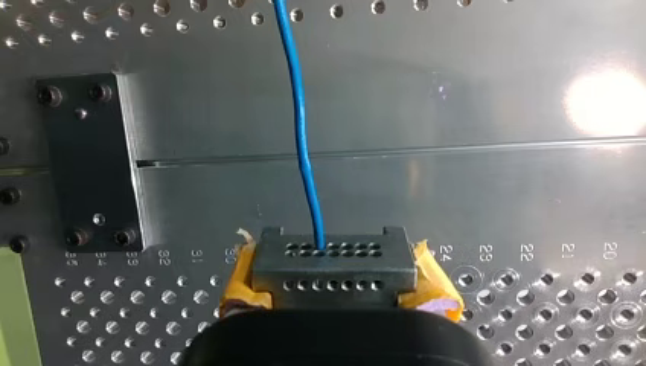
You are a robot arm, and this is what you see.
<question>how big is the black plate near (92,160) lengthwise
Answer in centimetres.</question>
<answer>9.8 centimetres</answer>
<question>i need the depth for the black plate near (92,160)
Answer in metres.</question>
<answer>0.257 metres</answer>
